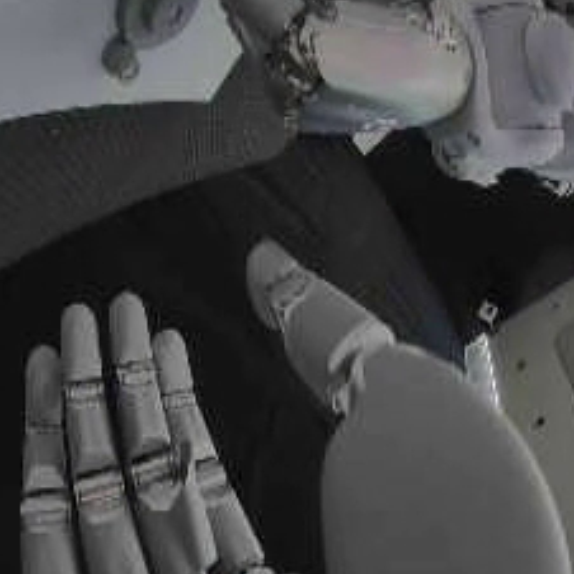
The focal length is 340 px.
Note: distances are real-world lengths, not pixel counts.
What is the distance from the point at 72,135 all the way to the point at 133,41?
0.077m

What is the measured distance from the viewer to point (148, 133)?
0.307 m

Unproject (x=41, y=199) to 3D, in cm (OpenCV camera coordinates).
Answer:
(-19.1, -6.5, 23.1)

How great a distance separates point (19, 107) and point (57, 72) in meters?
0.027

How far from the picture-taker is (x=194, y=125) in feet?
1.221

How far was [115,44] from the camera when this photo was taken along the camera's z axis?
0.185m

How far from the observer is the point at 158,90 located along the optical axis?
0.879ft

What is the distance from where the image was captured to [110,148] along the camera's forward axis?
27.3 cm

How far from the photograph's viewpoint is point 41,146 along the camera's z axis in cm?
19.6

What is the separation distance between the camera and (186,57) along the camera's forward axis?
262mm

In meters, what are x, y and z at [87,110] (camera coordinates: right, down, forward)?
(-0.138, -0.107, 0.214)

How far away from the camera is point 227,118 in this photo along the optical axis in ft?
1.402

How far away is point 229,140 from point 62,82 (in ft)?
1.104

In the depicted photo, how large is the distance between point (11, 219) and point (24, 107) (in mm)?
87
